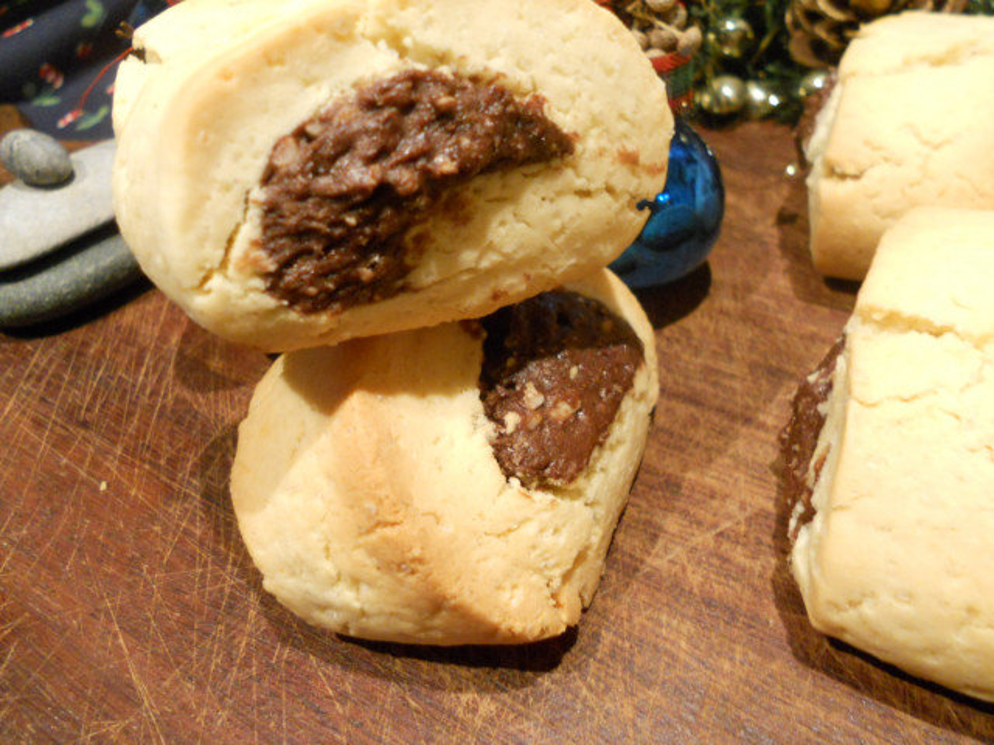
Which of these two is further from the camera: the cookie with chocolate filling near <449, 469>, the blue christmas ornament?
The blue christmas ornament.
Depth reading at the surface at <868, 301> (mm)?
149 mm.
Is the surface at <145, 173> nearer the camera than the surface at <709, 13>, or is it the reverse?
The surface at <145, 173>.
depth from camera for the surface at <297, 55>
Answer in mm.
118 mm.
